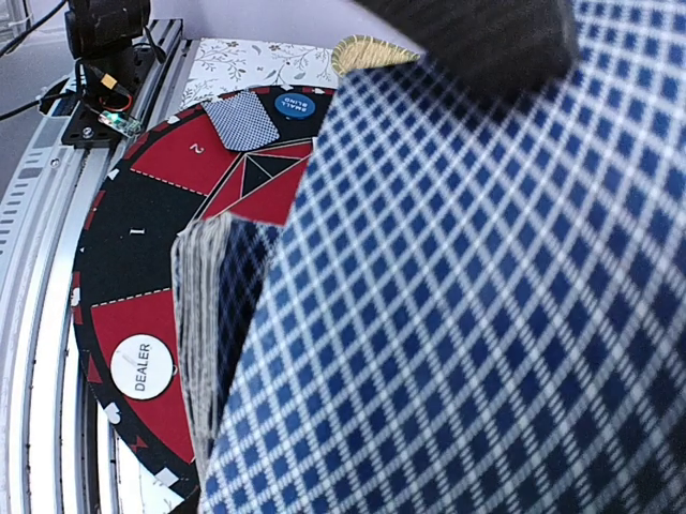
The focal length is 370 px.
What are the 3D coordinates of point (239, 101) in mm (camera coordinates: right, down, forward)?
(-121, -176, 382)

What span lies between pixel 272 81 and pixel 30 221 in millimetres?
330

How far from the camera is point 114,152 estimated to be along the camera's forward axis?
312 millimetres

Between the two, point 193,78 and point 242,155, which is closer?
point 242,155

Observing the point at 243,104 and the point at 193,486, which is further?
the point at 243,104

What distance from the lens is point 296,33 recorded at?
0.503 meters

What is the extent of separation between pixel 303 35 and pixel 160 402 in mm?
540

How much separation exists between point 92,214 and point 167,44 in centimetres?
31.5

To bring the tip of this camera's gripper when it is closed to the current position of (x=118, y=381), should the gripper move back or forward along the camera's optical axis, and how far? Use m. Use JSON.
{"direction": "forward", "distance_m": 0.117}

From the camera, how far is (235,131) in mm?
356

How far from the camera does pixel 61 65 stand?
0.353 m

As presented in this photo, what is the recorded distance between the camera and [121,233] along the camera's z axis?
0.269 m

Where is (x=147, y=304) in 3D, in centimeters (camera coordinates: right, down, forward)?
(-14.9, 3.8, 24.7)

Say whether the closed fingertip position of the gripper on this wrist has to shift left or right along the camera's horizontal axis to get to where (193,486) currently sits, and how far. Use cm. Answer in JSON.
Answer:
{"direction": "left", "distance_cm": 10.1}

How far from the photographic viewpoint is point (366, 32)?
20.62 inches

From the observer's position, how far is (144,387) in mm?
215

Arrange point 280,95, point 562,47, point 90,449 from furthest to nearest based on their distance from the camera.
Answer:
point 280,95
point 90,449
point 562,47

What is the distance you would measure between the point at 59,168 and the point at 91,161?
0.037m

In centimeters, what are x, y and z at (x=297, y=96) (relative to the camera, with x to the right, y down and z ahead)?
(-5.8, -19.3, 41.5)

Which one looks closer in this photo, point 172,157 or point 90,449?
point 90,449

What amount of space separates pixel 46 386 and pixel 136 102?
310mm

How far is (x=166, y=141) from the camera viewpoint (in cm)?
33.0

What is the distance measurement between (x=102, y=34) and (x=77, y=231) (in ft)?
0.630

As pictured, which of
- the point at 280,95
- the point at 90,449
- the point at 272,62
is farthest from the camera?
the point at 272,62

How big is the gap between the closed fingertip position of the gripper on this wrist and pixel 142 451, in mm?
189

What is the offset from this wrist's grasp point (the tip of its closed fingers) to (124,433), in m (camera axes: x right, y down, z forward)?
(-0.151, 0.069, 0.104)

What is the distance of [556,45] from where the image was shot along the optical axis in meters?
0.037
